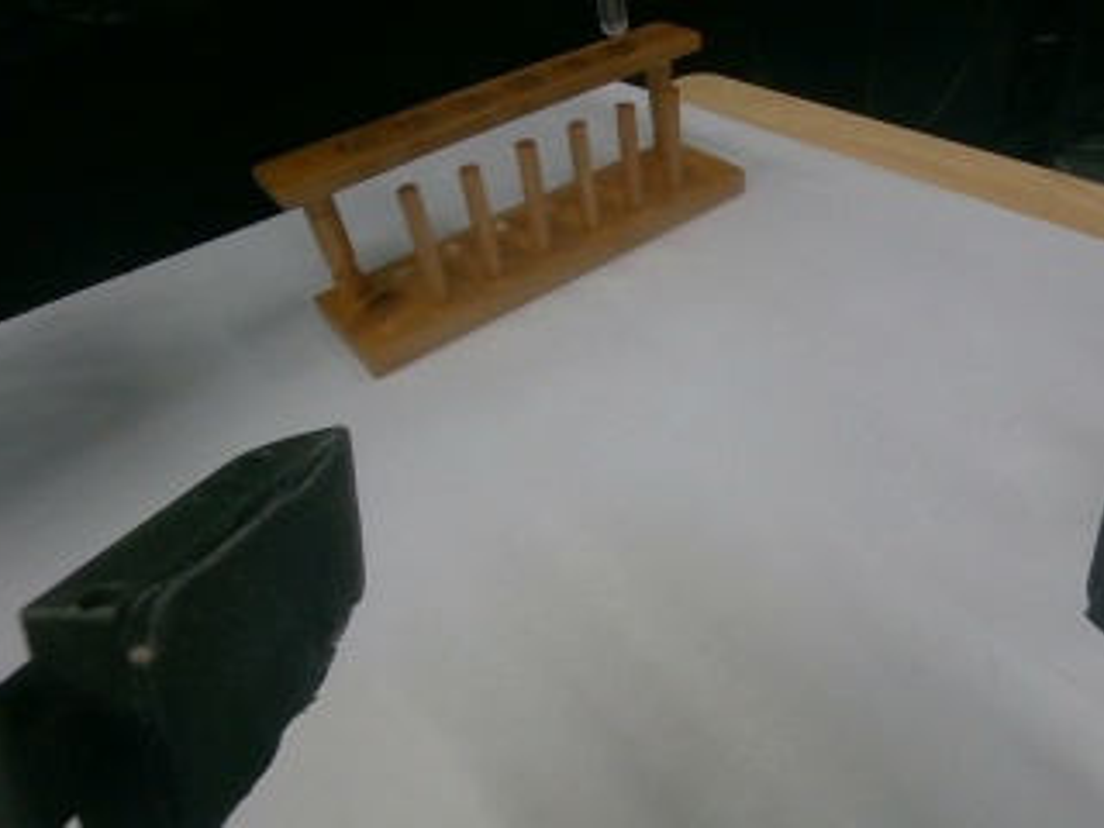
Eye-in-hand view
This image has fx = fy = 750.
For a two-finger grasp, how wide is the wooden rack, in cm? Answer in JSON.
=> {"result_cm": 10.2}
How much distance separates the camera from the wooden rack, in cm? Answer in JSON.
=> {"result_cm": 38.0}
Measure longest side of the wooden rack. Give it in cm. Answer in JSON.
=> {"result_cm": 20.8}
